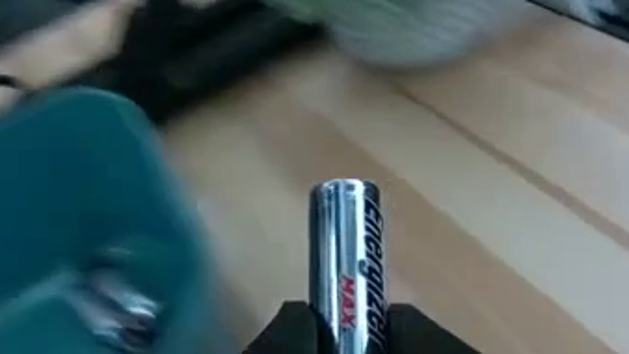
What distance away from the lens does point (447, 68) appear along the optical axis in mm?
333

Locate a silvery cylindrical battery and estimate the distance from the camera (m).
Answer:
[345, 282], 0.097 m

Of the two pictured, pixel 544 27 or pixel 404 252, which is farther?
pixel 544 27

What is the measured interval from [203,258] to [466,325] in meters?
0.108

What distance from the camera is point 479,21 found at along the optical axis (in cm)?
30.9

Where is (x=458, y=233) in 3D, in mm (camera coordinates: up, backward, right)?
(-24, -252, 60)

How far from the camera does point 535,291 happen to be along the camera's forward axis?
0.739ft

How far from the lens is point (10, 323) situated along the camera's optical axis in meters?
0.258

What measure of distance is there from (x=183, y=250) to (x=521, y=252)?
0.138 metres

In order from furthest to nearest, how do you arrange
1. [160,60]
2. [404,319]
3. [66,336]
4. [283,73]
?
[283,73] → [160,60] → [66,336] → [404,319]

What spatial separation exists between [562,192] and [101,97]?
19.1 centimetres

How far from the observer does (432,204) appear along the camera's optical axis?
0.266 meters

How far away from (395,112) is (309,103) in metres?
0.049

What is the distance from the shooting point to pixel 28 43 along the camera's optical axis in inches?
17.93

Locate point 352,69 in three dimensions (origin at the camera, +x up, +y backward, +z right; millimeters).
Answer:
(60, -349, 21)

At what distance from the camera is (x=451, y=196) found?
0.267 metres

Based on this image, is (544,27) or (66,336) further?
(544,27)

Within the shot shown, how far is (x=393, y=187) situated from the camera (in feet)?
0.913
